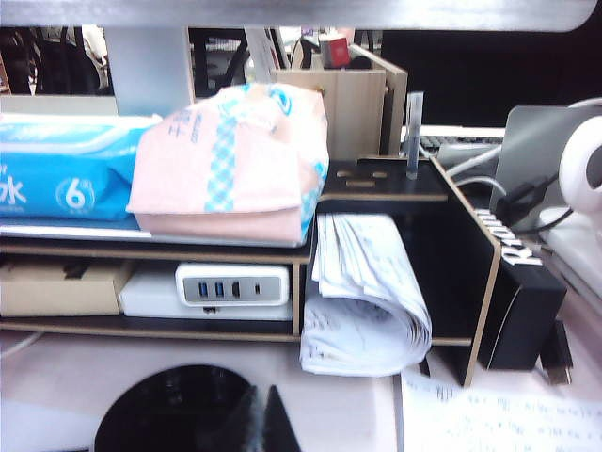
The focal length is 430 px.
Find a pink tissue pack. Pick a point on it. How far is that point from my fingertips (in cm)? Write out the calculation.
Where the fingertips would meet: pixel (266, 391), depth: about 9.6 cm
Pink tissue pack: pixel (232, 169), depth: about 26.7 cm
Ahead = object depth - fingertip depth = 26.7 - 9.6 = 17.1 cm
Right of the fingertips: about -3.7 cm
Down from the fingertips: about -7.2 cm
Distance = sqrt(ahead^2 + right^2 + down^2) = sqrt(17.1^2 + (-3.7)^2 + (-7.2)^2) = 18.9 cm
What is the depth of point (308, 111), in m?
0.366
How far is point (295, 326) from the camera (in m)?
0.316
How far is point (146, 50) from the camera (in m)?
0.369
